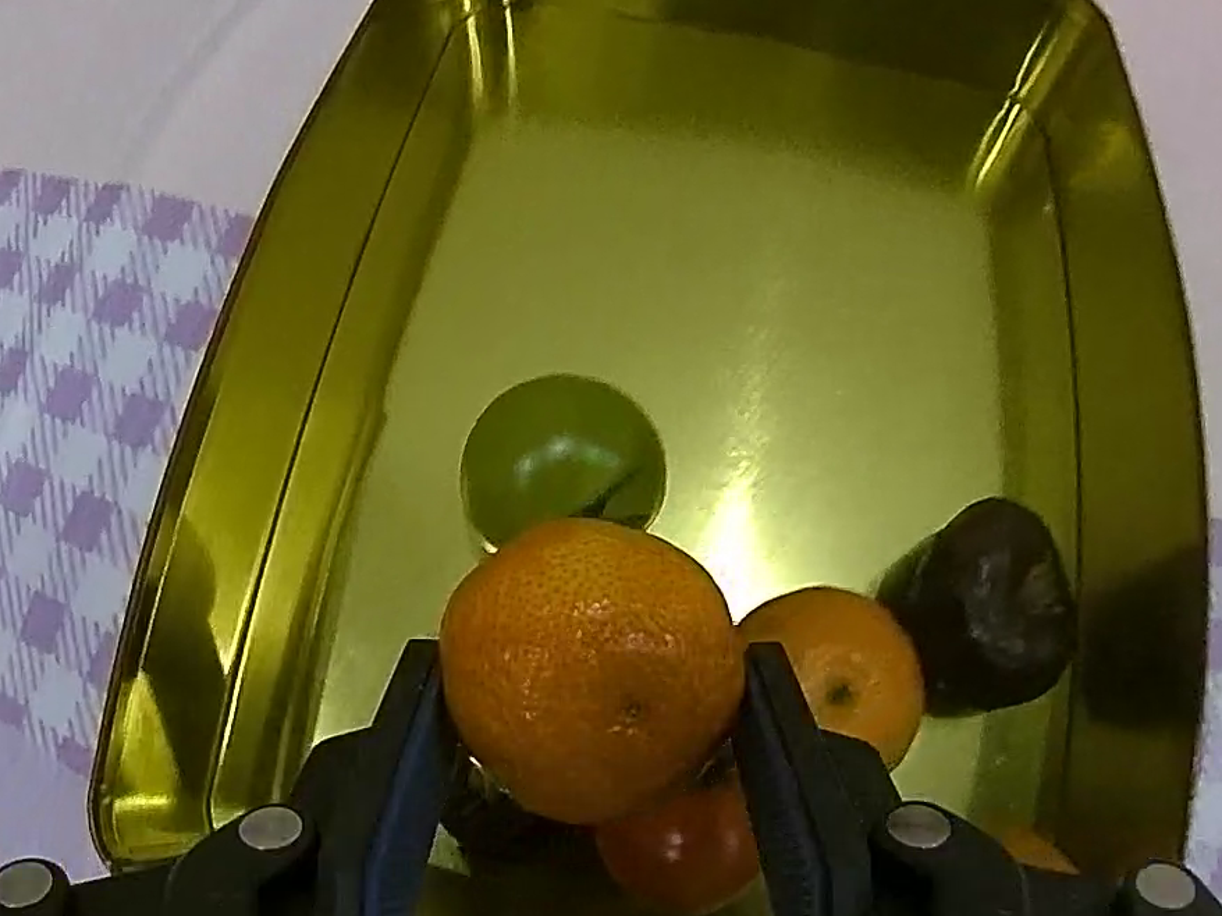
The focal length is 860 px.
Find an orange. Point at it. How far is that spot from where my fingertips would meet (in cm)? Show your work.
Where the fingertips would meet: at (595, 670), depth ≈ 13.1 cm
Orange: at (589, 652), depth ≈ 10.0 cm
Ahead = object depth − fingertip depth = 10.0 − 13.1 = -3.1 cm
Right of the fingertips ≈ -0.1 cm
Down from the fingertips ≈ -1.1 cm
Distance = √(ahead² + right² + down²) = √((-3.1)² + (-0.1)² + (-1.1)²) = 3.3 cm
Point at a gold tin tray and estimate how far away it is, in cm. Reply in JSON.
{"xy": [821, 187], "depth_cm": 20.6}
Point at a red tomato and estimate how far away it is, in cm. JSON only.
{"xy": [682, 852], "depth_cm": 12.7}
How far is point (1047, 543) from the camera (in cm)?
15.0
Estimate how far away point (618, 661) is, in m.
0.100
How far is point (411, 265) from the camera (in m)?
0.196
